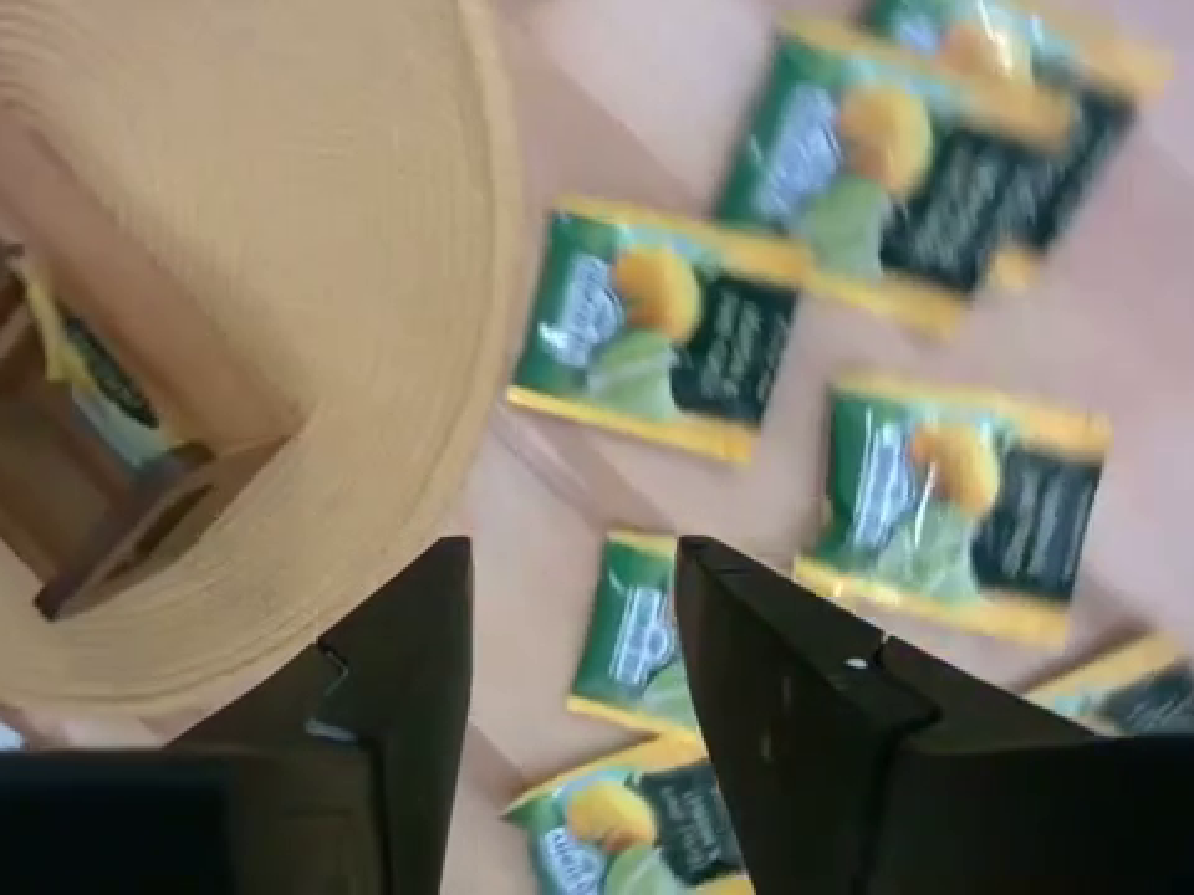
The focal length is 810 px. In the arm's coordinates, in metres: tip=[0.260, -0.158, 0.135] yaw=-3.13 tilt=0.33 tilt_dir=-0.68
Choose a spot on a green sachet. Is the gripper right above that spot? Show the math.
Green sachet: at (623, 632)
Going straight down, the gripper lands at: (671, 439)
Gap right in the picture ~ -0.014 m
Gap up in the picture ~ -0.064 m
Picture right, in the arm's axes = (cos(yaw), sin(yaw)) = (cos(-3.13), sin(-3.13)) = (-1.000, -0.012)
Picture up, in the arm's axes = (-sin(yaw), cos(yaw)) = (0.012, -1.000)
Move = gap right * picture right + gap up * picture up = -0.014 * (-1.000, -0.012) + (-0.064) * (0.012, -1.000) = (0.013, 0.064) m
Goal = tip + move = (0.260, -0.158) + (0.013, 0.064) = (0.273, -0.094) m
Distance to move = sqrt(0.013**2 + 0.064**2) = 0.065 m
Lined up (within 0.02 m)? 0.065 >= 0.02, so no
